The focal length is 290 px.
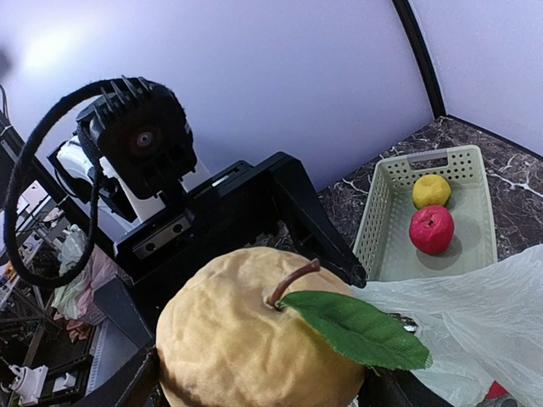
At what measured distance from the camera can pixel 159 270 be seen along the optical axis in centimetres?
16.3

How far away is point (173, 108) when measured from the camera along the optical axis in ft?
0.37

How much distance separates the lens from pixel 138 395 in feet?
0.21

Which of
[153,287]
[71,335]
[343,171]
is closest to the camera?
[153,287]

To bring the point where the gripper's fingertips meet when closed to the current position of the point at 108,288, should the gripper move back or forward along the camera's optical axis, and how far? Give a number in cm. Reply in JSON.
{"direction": "forward", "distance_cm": 3.4}

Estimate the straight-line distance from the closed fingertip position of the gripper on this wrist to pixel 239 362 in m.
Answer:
0.03

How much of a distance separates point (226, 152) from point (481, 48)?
0.63 meters

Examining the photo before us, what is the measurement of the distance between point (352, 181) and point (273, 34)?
0.39 m

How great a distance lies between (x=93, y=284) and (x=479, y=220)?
0.93 metres

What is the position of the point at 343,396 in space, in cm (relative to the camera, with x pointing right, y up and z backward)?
(2.2, -5.4, -6.7)

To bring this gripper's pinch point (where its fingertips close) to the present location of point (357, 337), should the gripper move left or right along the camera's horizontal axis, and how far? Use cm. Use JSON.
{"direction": "right", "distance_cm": 2.4}

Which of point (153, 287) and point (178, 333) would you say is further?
point (153, 287)

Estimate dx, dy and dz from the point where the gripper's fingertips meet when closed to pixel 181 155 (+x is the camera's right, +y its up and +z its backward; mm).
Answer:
(-38, 74, -37)

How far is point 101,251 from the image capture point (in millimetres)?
734

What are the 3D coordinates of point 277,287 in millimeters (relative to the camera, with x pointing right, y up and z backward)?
(4, -23, -79)

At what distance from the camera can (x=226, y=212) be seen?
167 millimetres

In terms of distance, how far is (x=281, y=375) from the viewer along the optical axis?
62mm

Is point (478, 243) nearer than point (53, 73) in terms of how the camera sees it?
Yes

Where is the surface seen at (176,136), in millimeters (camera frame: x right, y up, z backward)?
(-39, 29, -122)

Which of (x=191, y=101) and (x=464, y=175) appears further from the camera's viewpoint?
(x=191, y=101)

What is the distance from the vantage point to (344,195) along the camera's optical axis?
2.175 ft

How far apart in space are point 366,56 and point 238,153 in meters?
0.41

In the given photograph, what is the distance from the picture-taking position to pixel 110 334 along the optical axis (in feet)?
2.35

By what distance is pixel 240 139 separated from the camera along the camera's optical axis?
675mm

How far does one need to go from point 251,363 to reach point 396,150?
0.73 meters

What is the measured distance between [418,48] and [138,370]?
2.761 feet

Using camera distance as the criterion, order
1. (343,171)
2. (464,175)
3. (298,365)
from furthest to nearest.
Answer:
(343,171) > (464,175) > (298,365)
